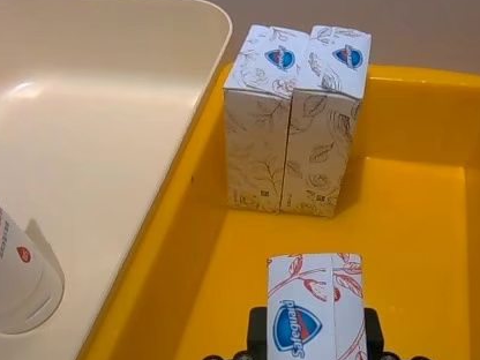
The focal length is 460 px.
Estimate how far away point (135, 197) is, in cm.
32.7
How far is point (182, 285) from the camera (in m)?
0.25
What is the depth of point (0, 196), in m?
0.34
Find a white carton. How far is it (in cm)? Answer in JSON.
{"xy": [331, 81], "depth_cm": 22.7}
